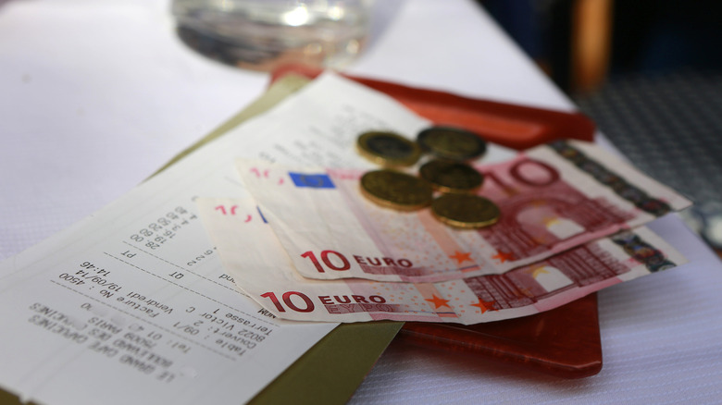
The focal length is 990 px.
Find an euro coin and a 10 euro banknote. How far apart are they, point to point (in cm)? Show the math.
Euro coin: at (452, 143), depth ≈ 33.0 cm
10 euro banknote: at (422, 299), depth ≈ 25.7 cm
Offset in the image plane ≈ 4.7 cm
Depth offset = 33.0 - 25.7 = 7.3 cm
Distance = √(offset in the image plane² + depth offset²) = √(4.7² + 7.3²) = 8.7 cm
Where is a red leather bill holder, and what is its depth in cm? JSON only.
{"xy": [528, 334], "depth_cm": 25.2}
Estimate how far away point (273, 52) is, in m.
0.391
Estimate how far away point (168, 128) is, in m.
0.336
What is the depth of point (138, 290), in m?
0.241
